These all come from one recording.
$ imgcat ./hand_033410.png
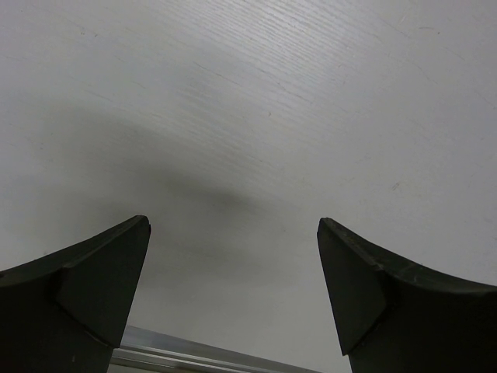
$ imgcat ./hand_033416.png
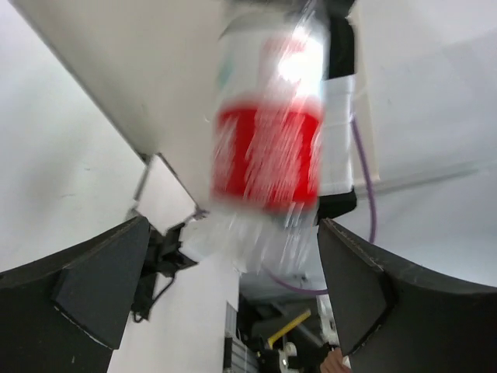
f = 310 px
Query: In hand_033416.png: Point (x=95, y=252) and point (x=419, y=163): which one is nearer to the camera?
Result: That's point (x=95, y=252).
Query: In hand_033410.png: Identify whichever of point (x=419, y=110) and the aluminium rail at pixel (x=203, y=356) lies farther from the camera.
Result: The aluminium rail at pixel (x=203, y=356).
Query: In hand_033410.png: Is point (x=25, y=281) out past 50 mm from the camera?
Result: Yes
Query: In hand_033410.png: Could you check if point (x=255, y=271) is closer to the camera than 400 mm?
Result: Yes
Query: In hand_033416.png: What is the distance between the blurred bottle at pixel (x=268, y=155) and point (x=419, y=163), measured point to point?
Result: Roughly 896 mm in a straight line.
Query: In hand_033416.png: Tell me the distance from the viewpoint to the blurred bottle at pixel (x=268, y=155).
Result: I'd estimate 146 mm.
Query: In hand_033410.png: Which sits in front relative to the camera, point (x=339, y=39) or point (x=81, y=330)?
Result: Point (x=81, y=330).
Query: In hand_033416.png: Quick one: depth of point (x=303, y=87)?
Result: Roughly 147 mm.
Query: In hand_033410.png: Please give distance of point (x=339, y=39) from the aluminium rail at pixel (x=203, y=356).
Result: It comes to 291 mm.
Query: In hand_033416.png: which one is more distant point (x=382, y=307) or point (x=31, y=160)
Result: Farther: point (x=31, y=160)
